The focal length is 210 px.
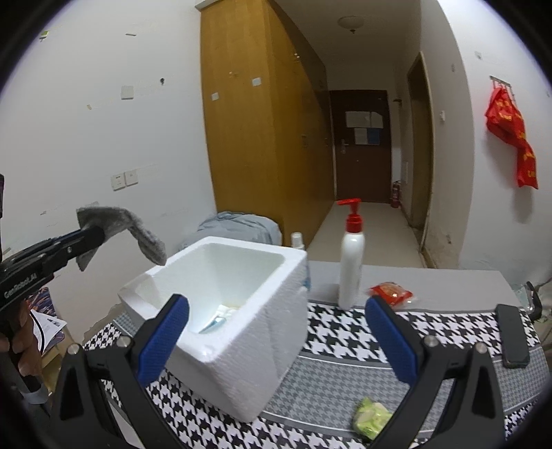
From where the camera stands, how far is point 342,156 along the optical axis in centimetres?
346.5

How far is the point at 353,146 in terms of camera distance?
10.889 feet

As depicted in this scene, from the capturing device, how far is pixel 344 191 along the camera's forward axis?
3712mm

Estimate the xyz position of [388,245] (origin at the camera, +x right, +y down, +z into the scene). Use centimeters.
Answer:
(121.9, 11.7, 207.6)

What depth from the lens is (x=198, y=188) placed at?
149.4 cm

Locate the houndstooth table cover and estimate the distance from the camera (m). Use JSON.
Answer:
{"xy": [338, 331], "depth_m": 0.318}

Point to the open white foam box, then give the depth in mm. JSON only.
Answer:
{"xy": [227, 300], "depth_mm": 344}

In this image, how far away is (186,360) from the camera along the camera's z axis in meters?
0.138

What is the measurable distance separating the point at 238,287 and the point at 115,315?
1.103m

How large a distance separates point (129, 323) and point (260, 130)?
1334 mm

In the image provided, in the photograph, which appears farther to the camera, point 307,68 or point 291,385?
point 307,68

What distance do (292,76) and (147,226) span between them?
5.506 feet

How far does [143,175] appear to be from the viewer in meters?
1.037

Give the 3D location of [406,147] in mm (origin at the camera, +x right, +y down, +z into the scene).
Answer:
(1920, -1296, 2502)

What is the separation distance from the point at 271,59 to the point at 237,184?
0.991 metres

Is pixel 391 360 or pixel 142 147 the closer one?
pixel 391 360

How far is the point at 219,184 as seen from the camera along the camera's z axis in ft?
5.308

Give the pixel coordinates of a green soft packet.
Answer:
(373,416)

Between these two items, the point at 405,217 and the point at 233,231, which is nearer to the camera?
the point at 233,231

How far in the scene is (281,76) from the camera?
1276 millimetres
